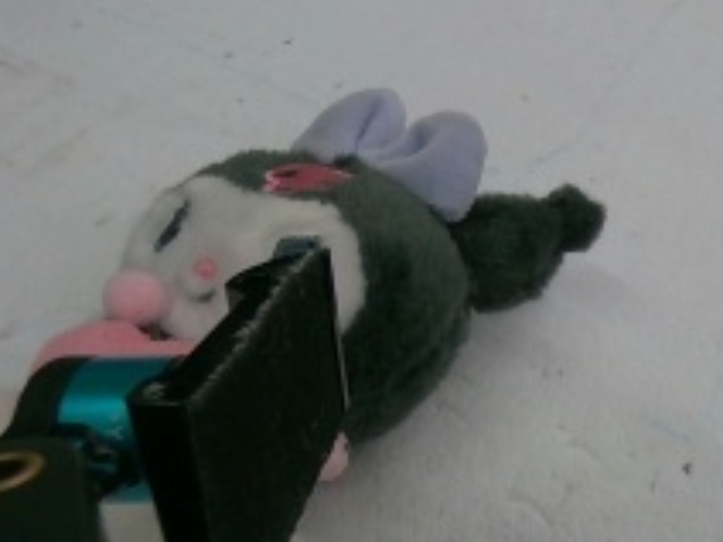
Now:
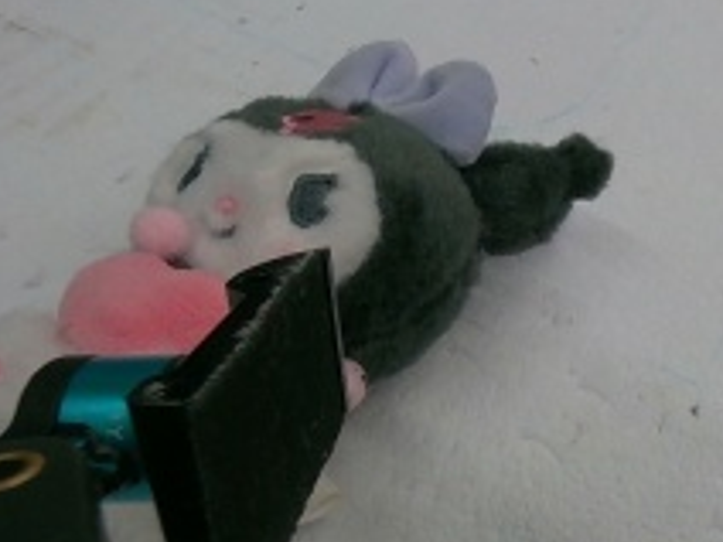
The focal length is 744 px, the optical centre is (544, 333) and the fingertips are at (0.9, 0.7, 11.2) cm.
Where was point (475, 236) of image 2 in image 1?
[463, 295]
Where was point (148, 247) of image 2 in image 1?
[121, 314]
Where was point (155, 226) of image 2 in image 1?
[129, 292]
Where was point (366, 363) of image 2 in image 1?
[350, 429]
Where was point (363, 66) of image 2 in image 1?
[349, 116]
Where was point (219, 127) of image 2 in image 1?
[199, 183]
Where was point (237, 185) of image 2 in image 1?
[216, 248]
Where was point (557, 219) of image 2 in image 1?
[547, 275]
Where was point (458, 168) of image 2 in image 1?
[446, 225]
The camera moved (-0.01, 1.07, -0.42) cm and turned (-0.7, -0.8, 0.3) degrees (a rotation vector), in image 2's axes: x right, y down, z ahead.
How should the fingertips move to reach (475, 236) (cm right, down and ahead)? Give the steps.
In image 1: (463, 295)
Lens distortion: small
Corrected for the turn = (463, 295) rotated by (0.7, 0.8, -0.3) degrees = (473, 286)
Disparity in y = 286 - 236 = 50 px
Pixels from centre = 286 - 333 = -47 px
Depth = (focal length * move down - pixels from centre * move ahead) / disparity = (744 * 1.07 - (-47) * (-0.42)) / 50 = (796.08 - 19.74) / 50 = 776.34 / 50 = 15.5 cm
Right of the camera = (x - centre x) * depth / focal length = (475 - 544) * 15.5 / 744 = -1.4 cm
Down from the camera = (y - centre y) * depth / focal length = (236 - 333) * 15.5 / 744 = -2.0 cm
From the fingertips = (right, down, depth) - fingertips = (-1.4, -2.0, 15.5) - (0.9, 0.7, 11.2) = (-2.3, -2.7, 4.3) cm
If I closed now, would that point be between the fingertips? no
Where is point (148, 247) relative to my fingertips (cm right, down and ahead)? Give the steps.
In image 1: (121, 314)
Lens distortion: small
Corrected for the turn = (121, 314) rotated by (0.7, 0.8, -0.3) degrees = (134, 307)
Disparity in y = 307 - 247 = 60 px
Pixels from centre = 307 - 333 = -26 px
Depth = (focal length * move down - pixels from centre * move ahead) / disparity = (744 * 1.07 - (-26) * (-0.42)) / 60 = (796.08 - 10.92) / 60 = 785.16 / 60 = 13.1 cm
Right of the camera = (x - centre x) * depth / focal length = (148 - 544) * 13.1 / 744 = -7.0 cm
Down from the camera = (y - centre y) * depth / focal length = (247 - 333) * 13.1 / 744 = -1.5 cm
From the fingertips = (right, down, depth) - fingertips = (-7.0, -1.5, 13.1) - (0.9, 0.7, 11.2) = (-7.9, -2.2, 1.9) cm
If I closed now, would that point be between the fingertips? no
